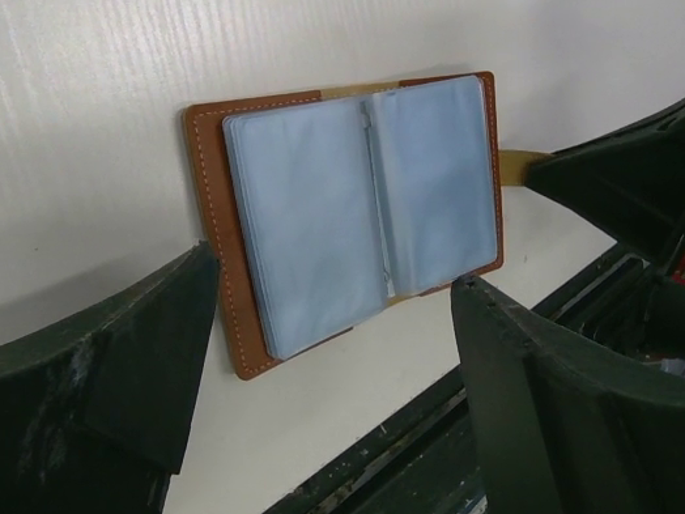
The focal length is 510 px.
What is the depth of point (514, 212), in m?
0.31
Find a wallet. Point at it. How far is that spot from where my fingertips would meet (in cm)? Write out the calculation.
Where the fingertips would meet: pixel (331, 288), depth ≈ 14.9 cm
Wallet: pixel (348, 200), depth ≈ 21.4 cm
Forward = object depth - fingertip depth = 21.4 - 14.9 = 6.5 cm
Right of the fingertips ≈ 0.4 cm
Down from the fingertips ≈ -2.8 cm
Straight-line distance = √(forward² + right² + down²) = √(6.5² + 0.4² + (-2.8)²) = 7.1 cm
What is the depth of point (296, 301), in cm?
20.2
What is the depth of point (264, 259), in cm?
19.2
